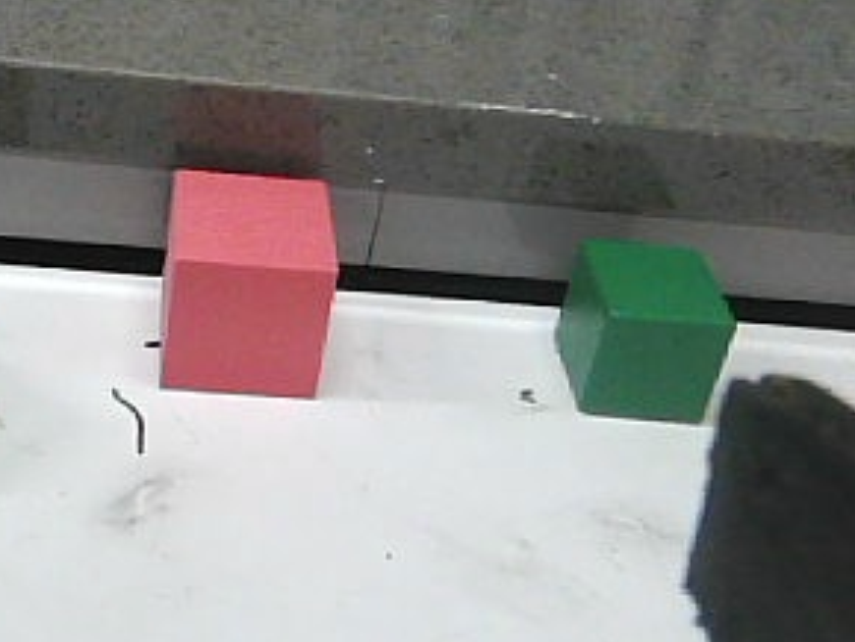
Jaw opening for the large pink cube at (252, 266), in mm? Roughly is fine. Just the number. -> 60
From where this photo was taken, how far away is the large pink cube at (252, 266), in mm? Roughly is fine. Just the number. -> 512
